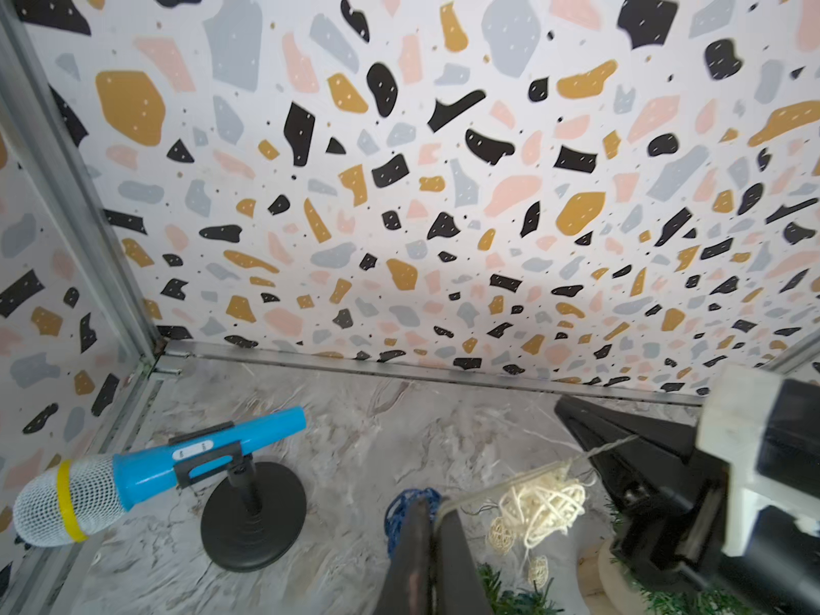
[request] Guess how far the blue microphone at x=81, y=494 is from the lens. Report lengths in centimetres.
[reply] 21.9cm
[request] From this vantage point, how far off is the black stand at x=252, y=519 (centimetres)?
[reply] 40.0cm
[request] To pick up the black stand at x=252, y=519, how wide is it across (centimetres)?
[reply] 11.2cm
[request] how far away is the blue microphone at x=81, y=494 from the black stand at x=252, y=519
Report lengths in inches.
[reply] 8.4in
